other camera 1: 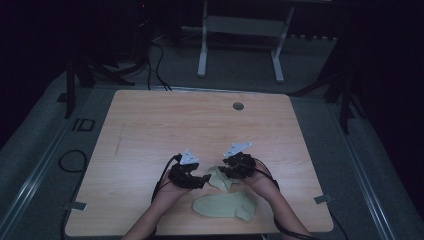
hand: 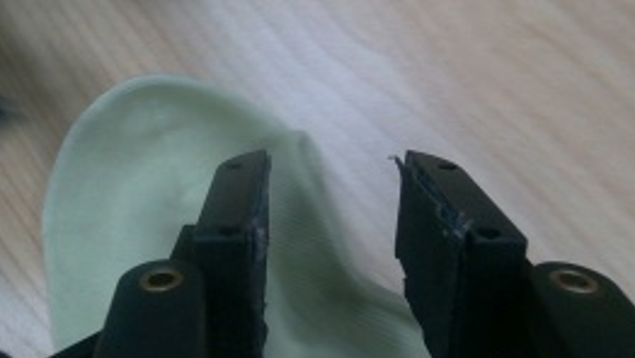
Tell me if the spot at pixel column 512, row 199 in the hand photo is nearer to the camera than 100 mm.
Nope.
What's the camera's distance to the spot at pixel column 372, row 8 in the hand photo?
From the look of it, the spot at pixel column 372, row 8 in the hand photo is 171 mm from the camera.
